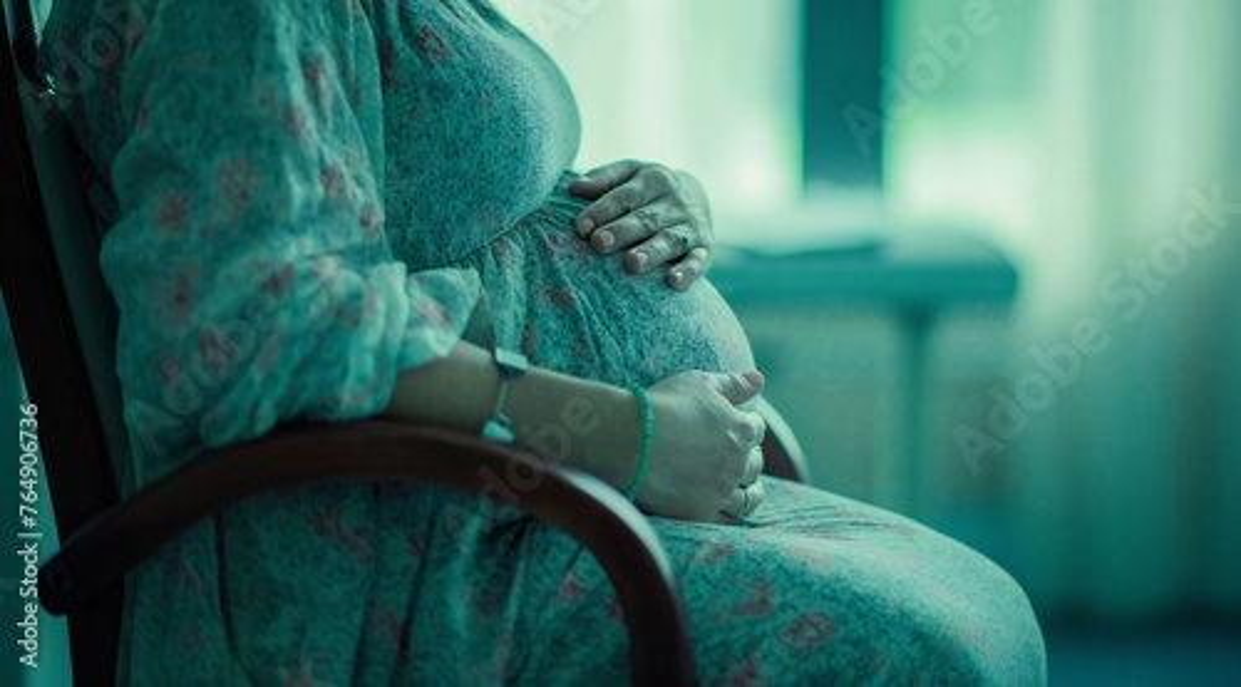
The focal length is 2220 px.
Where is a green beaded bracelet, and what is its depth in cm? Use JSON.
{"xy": [646, 442], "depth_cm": 130.2}
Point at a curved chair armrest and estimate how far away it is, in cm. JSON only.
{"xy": [393, 462], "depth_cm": 122.6}
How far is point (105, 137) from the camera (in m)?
1.339
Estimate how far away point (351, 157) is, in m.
1.287
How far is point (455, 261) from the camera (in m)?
1.375
